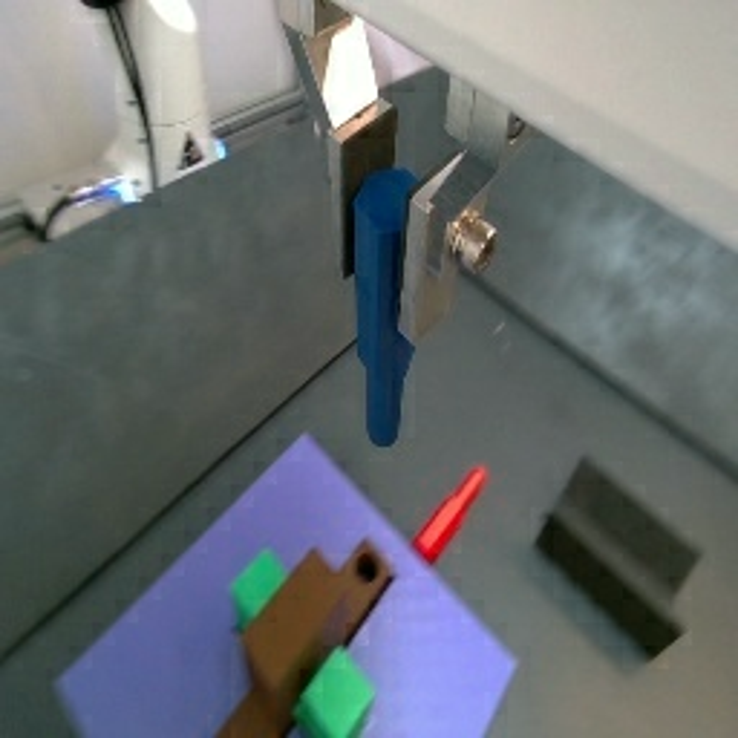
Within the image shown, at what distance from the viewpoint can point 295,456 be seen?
1.367ft

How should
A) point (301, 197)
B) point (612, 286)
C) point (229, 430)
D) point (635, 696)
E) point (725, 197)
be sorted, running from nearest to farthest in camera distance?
point (725, 197) < point (635, 696) < point (229, 430) < point (301, 197) < point (612, 286)

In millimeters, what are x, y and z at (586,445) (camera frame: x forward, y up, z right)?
(525, -64, 265)

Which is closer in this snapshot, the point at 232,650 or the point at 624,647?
the point at 232,650

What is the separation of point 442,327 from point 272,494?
31.6cm

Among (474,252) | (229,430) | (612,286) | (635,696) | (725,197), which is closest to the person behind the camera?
(725,197)

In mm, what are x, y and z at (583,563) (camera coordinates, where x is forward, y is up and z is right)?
(412, -132, 205)

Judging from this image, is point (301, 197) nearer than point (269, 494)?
No

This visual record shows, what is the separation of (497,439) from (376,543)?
0.21 meters

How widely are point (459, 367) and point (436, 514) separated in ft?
0.59

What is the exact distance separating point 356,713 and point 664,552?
1.119ft

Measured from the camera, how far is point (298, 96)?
1.05 meters

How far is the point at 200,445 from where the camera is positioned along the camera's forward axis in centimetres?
45.3

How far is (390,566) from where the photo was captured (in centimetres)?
35.9

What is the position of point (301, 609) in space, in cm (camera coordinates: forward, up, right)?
(26.5, -10.5, -3.5)

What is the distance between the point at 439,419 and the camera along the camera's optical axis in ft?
1.73

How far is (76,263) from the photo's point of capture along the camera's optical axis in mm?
391

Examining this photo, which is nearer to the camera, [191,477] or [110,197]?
[191,477]

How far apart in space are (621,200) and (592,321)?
0.417ft

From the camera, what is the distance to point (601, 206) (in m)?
0.60

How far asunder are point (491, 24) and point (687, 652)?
491 mm

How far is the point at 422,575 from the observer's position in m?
0.37

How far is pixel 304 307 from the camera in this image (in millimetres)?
530
